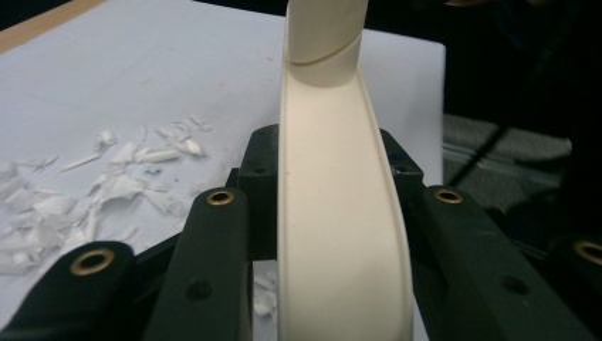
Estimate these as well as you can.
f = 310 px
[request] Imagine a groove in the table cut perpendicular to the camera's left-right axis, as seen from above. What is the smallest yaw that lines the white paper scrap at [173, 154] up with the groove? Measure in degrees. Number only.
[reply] 68
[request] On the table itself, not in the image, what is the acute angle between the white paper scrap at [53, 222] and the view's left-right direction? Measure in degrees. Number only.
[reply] 11
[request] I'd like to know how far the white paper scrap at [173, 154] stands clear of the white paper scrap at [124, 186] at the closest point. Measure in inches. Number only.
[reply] 0.7
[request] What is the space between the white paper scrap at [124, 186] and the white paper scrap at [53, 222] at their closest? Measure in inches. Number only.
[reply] 0.4
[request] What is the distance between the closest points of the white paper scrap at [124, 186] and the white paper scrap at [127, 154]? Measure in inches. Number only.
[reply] 0.7
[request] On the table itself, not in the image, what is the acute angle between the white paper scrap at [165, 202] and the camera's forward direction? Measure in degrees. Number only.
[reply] 63
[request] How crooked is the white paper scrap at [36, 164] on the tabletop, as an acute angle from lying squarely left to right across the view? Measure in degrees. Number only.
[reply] 8
